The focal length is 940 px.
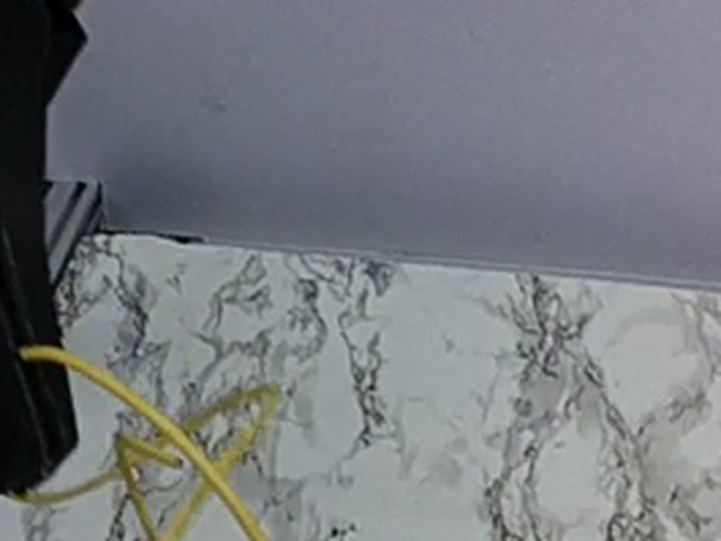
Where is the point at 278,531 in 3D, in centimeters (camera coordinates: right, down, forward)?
(-4.4, 14.4, 50.5)

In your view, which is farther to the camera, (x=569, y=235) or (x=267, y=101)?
(x=569, y=235)

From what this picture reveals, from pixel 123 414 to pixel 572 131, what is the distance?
394 millimetres

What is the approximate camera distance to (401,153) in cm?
73.1

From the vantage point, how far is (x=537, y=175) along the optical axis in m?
0.73

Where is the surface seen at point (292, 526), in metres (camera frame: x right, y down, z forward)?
(-0.037, 0.142, 0.508)

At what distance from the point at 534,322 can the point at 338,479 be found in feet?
0.67

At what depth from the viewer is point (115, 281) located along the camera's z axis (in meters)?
0.66

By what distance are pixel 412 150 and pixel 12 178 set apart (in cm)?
60.3

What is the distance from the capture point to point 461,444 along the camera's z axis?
566mm

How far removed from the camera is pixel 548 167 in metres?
0.73

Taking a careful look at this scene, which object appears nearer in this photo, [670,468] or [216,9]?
[670,468]

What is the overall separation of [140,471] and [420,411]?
0.18 meters

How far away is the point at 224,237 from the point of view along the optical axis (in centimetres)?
78.8

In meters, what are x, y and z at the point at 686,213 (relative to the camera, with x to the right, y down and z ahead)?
(0.269, -0.048, 0.744)

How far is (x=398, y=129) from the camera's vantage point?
71.6cm

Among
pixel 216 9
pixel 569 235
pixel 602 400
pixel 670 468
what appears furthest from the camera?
pixel 569 235

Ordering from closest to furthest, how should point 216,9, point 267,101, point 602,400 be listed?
1. point 602,400
2. point 216,9
3. point 267,101

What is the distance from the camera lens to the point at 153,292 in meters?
0.66

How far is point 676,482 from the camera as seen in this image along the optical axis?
21.72 inches

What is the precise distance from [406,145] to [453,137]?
37mm

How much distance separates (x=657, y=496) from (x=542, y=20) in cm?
33.9

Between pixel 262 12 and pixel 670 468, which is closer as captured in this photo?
pixel 670 468
